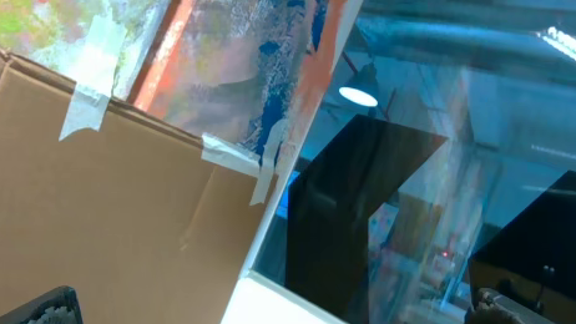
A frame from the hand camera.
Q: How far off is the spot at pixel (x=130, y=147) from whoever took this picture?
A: 57.9 centimetres
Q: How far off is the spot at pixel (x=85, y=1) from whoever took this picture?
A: 47.5 centimetres
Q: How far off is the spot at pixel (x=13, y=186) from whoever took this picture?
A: 45.9 centimetres
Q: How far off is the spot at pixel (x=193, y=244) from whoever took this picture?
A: 75.8 centimetres
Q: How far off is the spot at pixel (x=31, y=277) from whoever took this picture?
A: 51.0 centimetres
